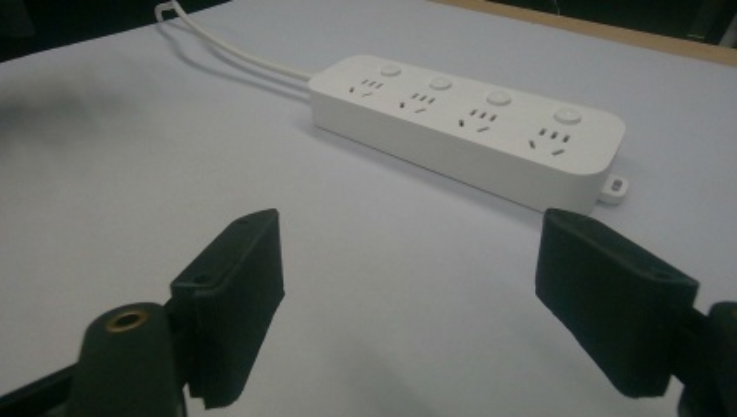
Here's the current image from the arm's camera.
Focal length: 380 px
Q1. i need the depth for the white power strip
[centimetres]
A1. Approx. 19.9 cm

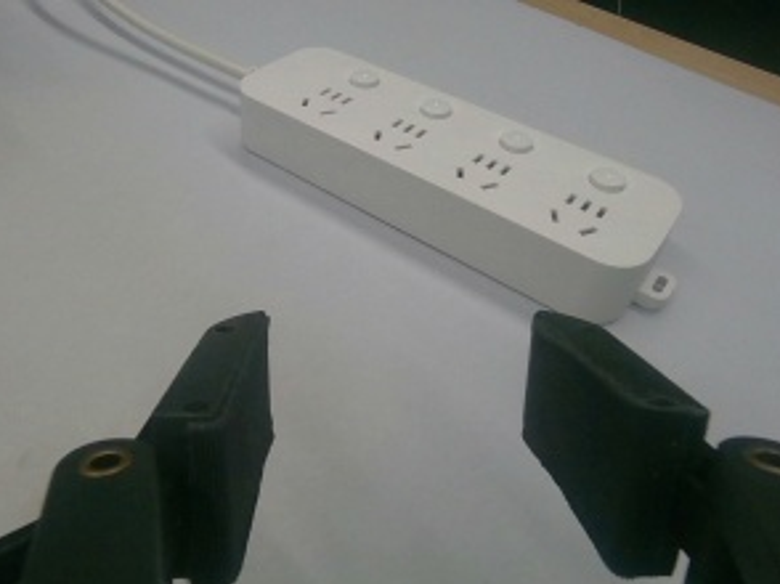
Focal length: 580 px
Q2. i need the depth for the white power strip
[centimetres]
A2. Approx. 21.9 cm

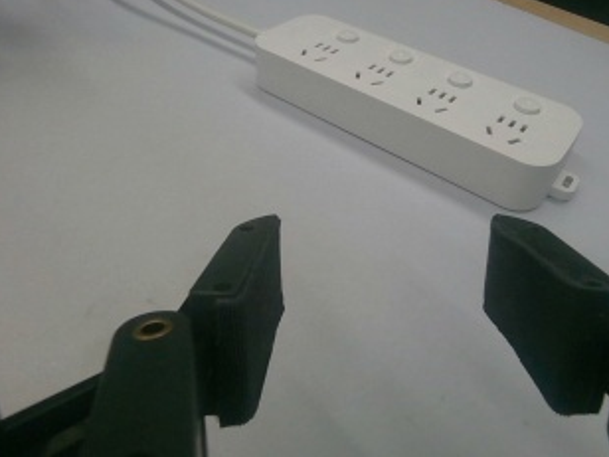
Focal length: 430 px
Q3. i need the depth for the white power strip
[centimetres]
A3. Approx. 21.6 cm

